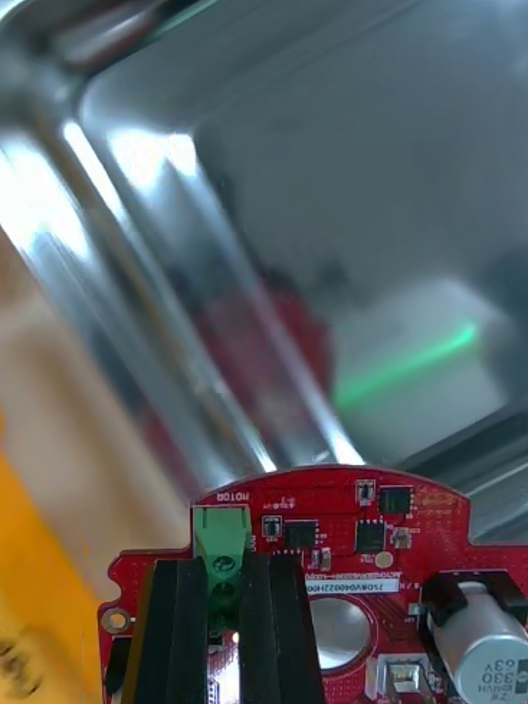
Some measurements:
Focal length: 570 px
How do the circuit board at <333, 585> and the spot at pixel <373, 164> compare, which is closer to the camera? circuit board at <333, 585>
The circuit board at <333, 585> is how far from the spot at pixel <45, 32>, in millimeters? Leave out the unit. 167
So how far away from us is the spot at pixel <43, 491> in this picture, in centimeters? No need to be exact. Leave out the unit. 22
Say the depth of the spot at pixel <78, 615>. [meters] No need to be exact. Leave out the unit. 0.20
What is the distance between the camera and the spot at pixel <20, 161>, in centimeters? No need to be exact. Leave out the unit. 17
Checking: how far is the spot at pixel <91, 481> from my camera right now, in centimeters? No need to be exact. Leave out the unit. 22
